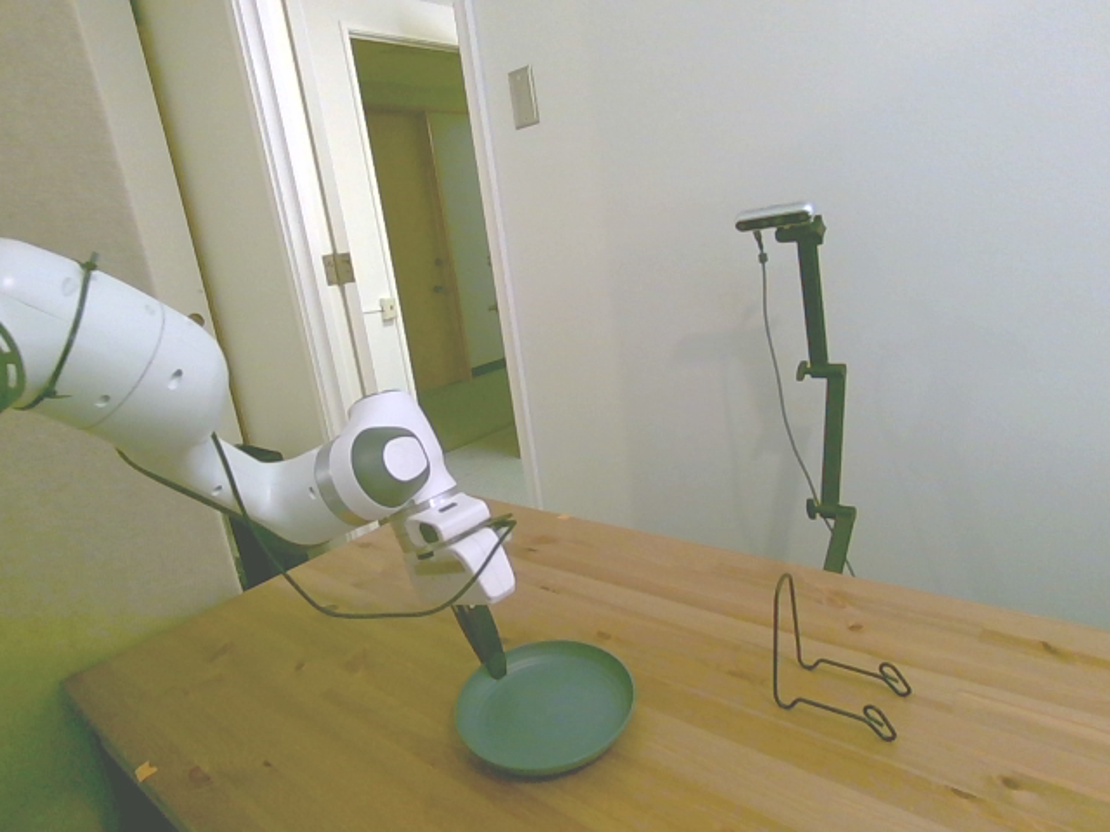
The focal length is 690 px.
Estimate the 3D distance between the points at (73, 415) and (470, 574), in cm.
38.7
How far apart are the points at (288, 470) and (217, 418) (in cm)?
17.1
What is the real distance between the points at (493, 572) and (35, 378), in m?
0.427
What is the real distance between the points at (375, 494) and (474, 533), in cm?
11.9
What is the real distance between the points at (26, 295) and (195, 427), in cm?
13.7
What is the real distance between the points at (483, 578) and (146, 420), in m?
0.348
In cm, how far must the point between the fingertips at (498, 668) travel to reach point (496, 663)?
1.4
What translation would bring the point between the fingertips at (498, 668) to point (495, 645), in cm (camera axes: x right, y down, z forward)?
-0.3, -3.0, -1.0
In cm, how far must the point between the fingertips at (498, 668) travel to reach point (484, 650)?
3.4
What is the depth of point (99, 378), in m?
0.459
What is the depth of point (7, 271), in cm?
42.2
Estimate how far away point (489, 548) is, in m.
0.721
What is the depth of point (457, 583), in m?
0.758
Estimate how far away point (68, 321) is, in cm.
44.0
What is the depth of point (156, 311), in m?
0.496
